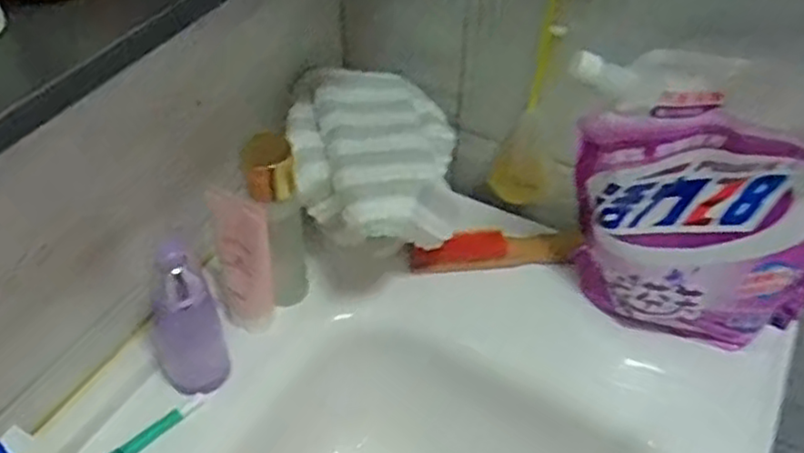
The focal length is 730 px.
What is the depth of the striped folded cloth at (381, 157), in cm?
65.3
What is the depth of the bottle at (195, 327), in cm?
55.5
